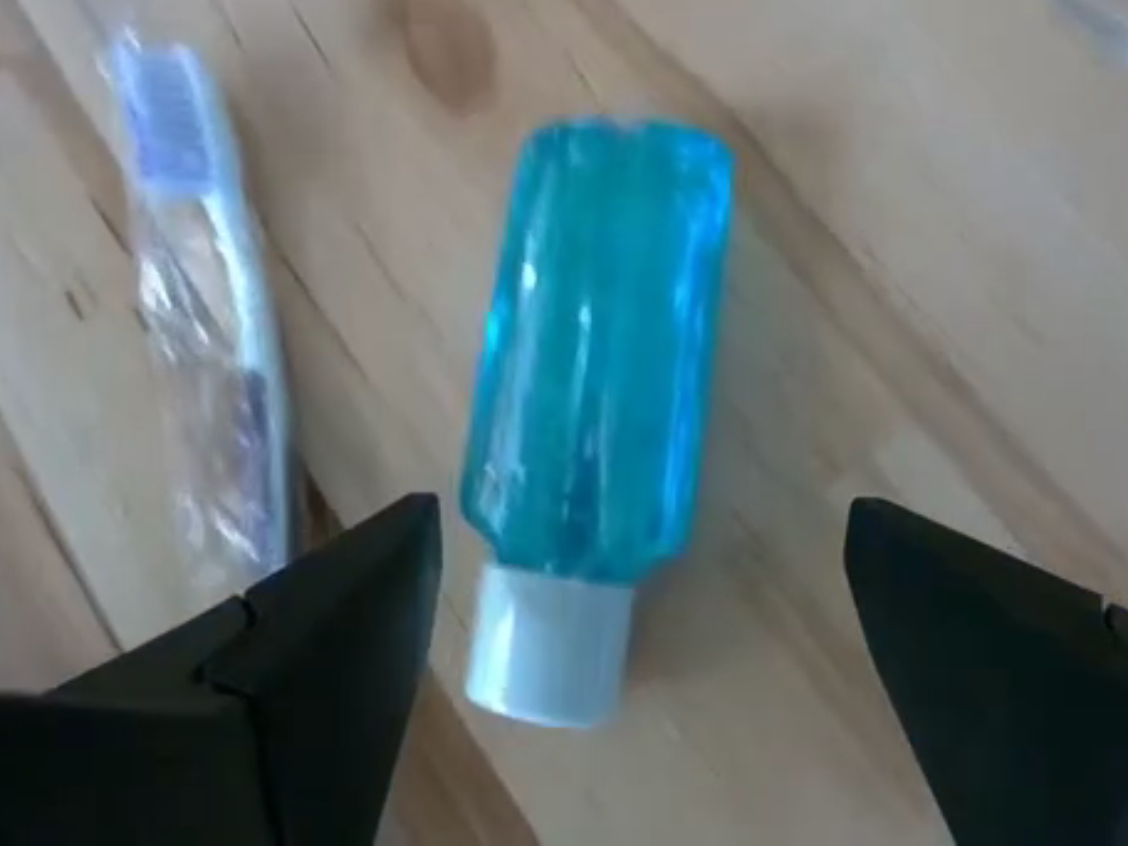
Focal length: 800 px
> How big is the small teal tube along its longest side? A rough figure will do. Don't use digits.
Nine centimetres.
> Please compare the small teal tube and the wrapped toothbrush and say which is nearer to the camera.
The small teal tube.
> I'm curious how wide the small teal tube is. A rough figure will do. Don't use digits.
Three centimetres.
